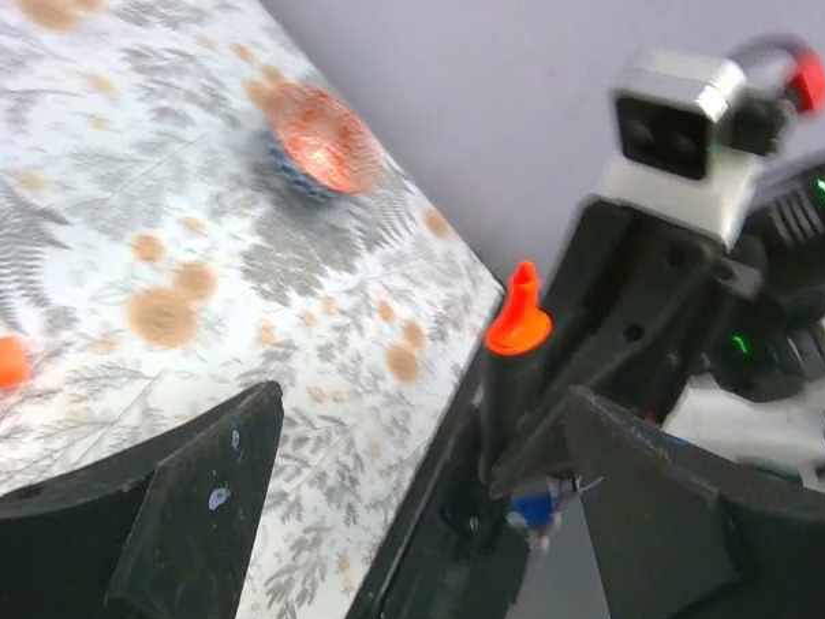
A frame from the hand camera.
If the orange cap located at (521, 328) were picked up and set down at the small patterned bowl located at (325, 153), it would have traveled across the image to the left.
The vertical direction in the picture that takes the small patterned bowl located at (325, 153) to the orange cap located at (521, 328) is down.
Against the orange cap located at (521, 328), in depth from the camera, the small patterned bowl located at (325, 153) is farther.
